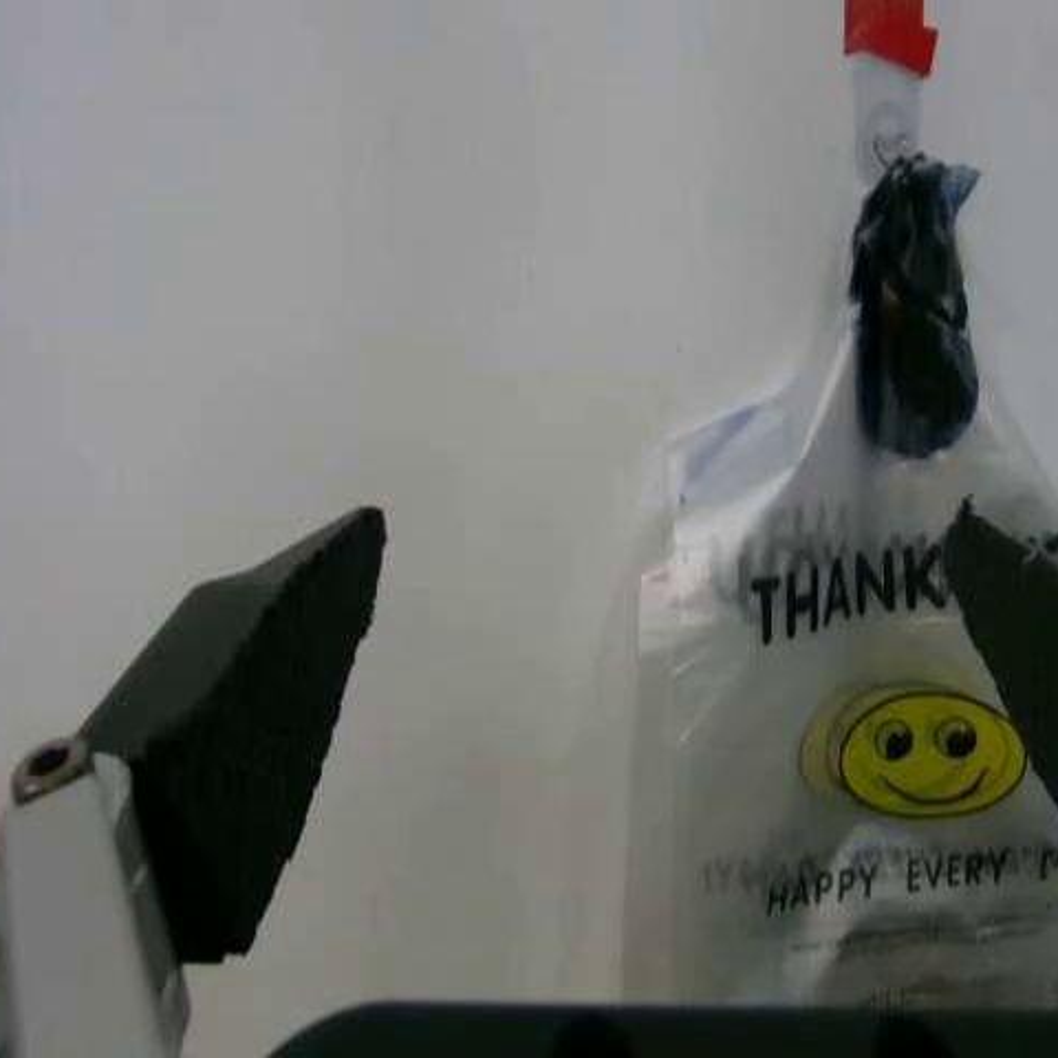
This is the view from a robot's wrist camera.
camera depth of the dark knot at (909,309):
39.7 cm
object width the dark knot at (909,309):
6.0 cm
